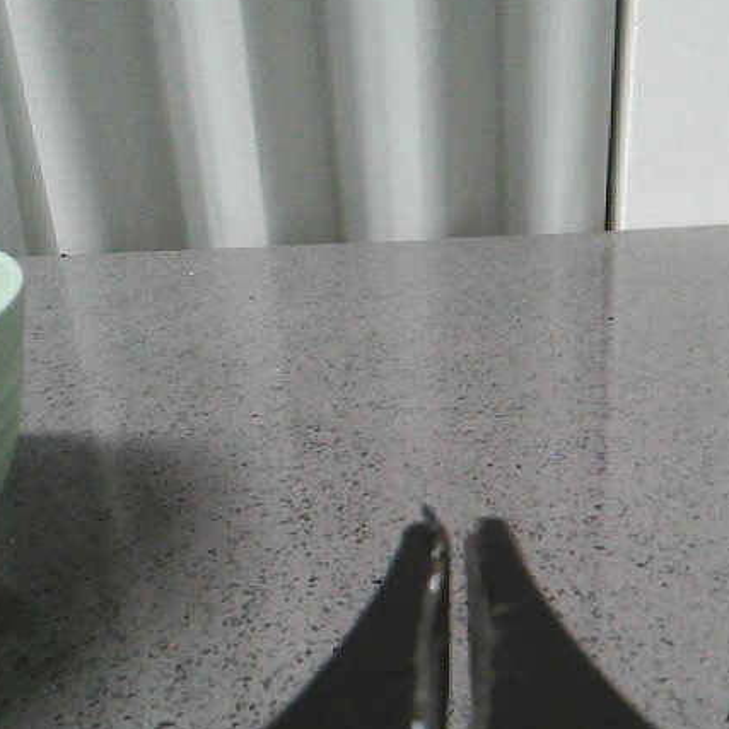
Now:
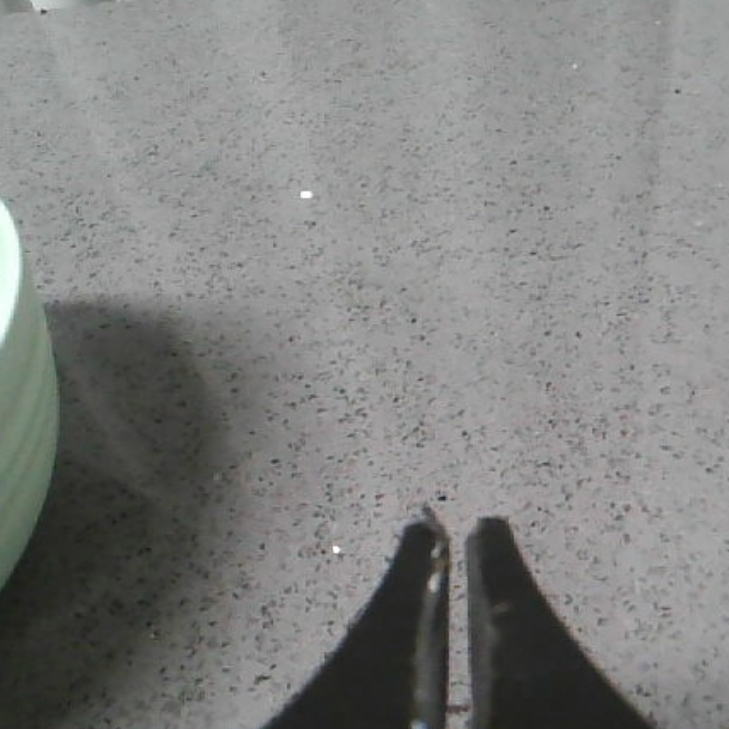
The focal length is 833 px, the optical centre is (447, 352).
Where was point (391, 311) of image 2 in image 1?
[344, 447]
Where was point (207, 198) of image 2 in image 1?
[184, 370]
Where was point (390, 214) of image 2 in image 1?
[351, 384]
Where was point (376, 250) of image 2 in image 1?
[335, 406]
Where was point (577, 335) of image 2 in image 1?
[518, 467]
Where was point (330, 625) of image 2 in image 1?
[246, 681]
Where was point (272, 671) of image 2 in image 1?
[177, 719]
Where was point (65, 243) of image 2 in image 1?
[42, 396]
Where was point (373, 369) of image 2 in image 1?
[320, 486]
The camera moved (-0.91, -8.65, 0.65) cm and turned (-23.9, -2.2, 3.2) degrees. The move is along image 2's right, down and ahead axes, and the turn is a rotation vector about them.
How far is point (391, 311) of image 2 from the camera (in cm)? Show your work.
Match in image 1: (344, 447)
Lens distortion: small
Without the rotation = (344, 447) rotated by (23.9, 2.2, -3.2) degrees = (369, 97)
Parallax in y = 97 - 311 = -214 px
Pixels from centre = 97 - 352 = -255 px
Depth = (focal length * move down - pixels from centre * move ahead) / parallax = (833 * (-8.65) - (-255) * 0.65) / (-214) = (-7205.45 - (-165.75)) / (-214) = -7039.7 / (-214) = 32.9 cm
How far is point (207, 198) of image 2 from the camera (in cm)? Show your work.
Match in image 1: (184, 370)
Lens distortion: small
Without the rotation = (184, 370) rotated by (23.9, 2.2, -3.2) degrees = (191, 22)
Parallax in y = 22 - 198 = -176 px
Pixels from centre = 22 - 352 = -330 px
Depth = (focal length * move down - pixels from centre * move ahead) / parallax = (833 * (-8.65) - (-330) * 0.65) / (-176) = (-7205.45 - (-214.5)) / (-176) = -6990.95 / (-176) = 39.7 cm
